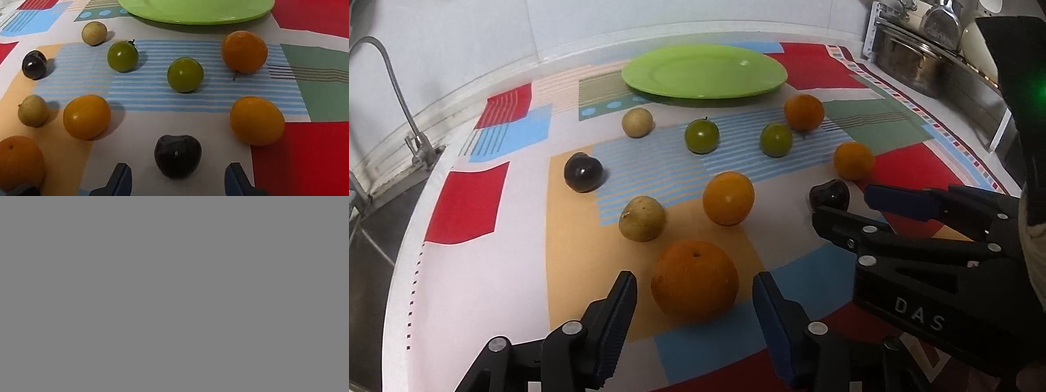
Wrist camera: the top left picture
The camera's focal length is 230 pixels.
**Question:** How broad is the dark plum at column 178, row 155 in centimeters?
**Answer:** It's about 2.7cm across.

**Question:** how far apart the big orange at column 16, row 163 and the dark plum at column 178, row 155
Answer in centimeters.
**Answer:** The distance is about 10.0cm.

